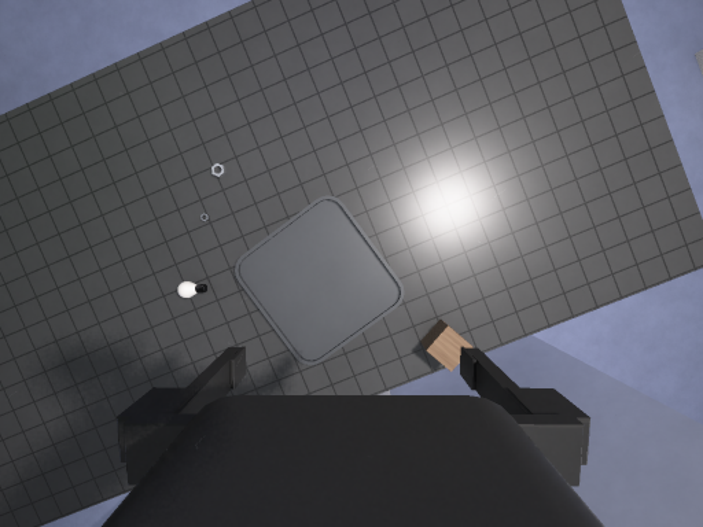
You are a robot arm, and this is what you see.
What's the depth to the cube at (444, 345) in millimeters? Format: JSON
Answer: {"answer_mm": 434}
Please report the distance between the lens and the tray at (319, 280). Report lengths in millimeters. Format: JSON
Answer: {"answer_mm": 474}
If I drew a straight line from the bulb at (191, 288) to the cube at (444, 345), how long would it be in millimeters? Format: JSON
Answer: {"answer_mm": 341}
Can you measure the tray at (319, 280) to point (72, 341) in millimeters? Format: JSON
Answer: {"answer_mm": 367}
how far away is the bulb at (191, 288) from the camera in this shot
Report lengths in millimeters. Format: JSON
Answer: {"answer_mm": 463}
How far is the nut at (214, 170) from where the picture was taken in millimeters? Format: JSON
Answer: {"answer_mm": 468}
